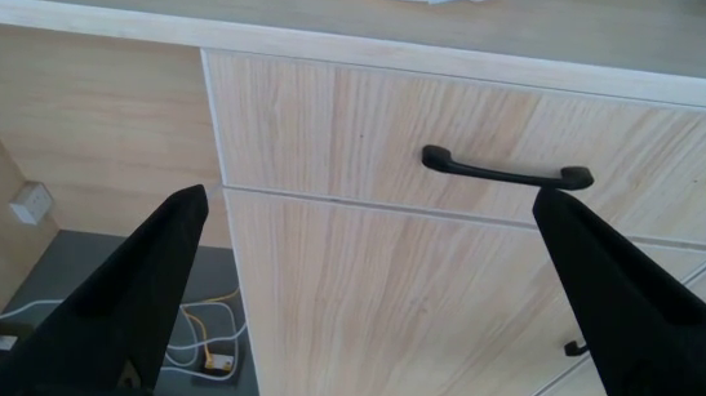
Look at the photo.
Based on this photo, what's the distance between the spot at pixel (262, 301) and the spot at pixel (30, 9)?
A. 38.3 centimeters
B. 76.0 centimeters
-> A.
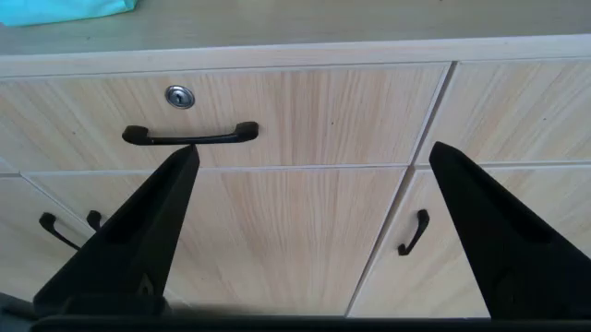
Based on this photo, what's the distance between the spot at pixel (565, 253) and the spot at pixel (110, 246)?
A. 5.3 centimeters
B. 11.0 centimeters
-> B.
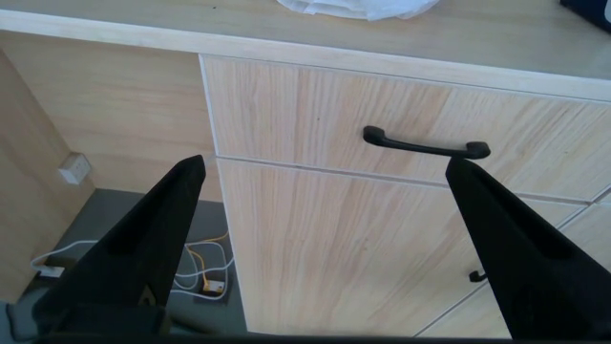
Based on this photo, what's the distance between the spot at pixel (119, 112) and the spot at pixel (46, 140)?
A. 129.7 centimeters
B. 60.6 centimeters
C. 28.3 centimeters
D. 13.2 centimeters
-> C.
